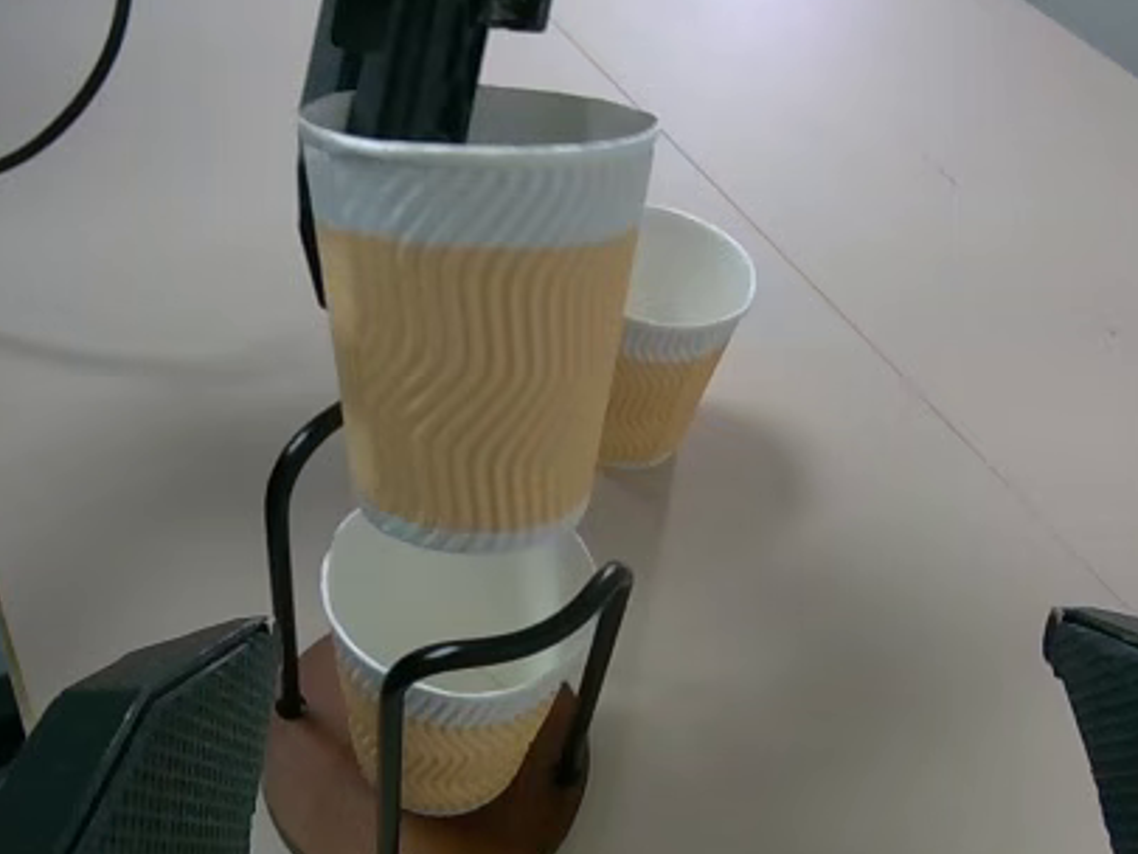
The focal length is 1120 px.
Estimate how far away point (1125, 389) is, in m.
0.53
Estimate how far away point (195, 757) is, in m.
0.08
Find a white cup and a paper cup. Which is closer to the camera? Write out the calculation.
White cup: pixel (481, 748), depth ≈ 29.3 cm
Paper cup: pixel (481, 257), depth ≈ 20.2 cm
Compare the depths: 20.2 < 29.3
Closer to the camera: paper cup
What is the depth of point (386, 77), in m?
0.23
